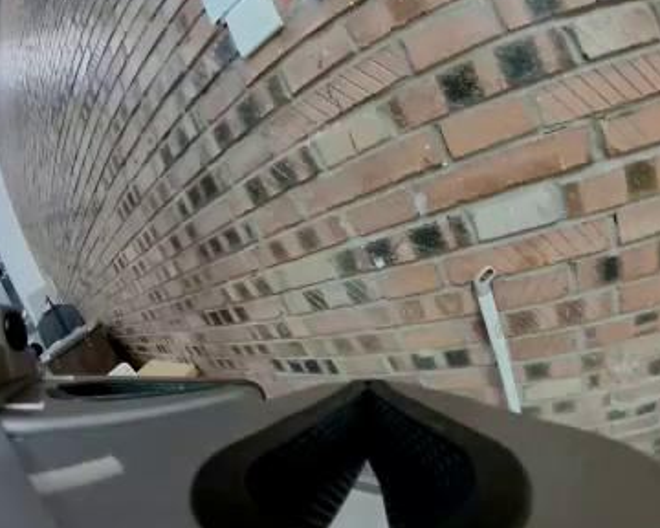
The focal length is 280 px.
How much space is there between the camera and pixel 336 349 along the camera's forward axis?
60.0cm

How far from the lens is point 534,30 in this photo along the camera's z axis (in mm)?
196

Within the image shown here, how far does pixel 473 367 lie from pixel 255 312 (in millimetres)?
502

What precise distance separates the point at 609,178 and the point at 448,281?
268 mm

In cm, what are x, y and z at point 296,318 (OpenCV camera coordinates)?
(-7.6, 12.0, 61.4)

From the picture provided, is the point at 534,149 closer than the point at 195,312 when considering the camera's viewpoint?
Yes

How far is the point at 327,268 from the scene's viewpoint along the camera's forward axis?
0.50m

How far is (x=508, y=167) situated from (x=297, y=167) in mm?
311

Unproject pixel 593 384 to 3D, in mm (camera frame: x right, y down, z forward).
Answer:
(466, 232, 349)

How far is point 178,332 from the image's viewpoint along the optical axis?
100.4 centimetres

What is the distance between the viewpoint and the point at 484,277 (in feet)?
1.21

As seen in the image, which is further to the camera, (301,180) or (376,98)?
(301,180)

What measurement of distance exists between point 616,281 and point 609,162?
175 mm

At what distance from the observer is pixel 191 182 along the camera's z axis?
0.57 metres

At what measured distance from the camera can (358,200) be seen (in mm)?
412

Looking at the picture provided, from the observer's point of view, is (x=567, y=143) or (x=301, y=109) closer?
(x=567, y=143)

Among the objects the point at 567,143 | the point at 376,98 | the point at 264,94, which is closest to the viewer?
the point at 567,143

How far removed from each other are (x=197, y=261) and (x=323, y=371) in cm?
42.3

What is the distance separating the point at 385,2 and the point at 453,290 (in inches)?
16.52

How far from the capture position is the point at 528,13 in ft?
0.62

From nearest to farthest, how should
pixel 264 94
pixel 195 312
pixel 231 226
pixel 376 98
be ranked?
pixel 376 98, pixel 264 94, pixel 231 226, pixel 195 312

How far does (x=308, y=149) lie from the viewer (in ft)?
1.34

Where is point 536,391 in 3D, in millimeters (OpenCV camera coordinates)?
(381, 252, 413)
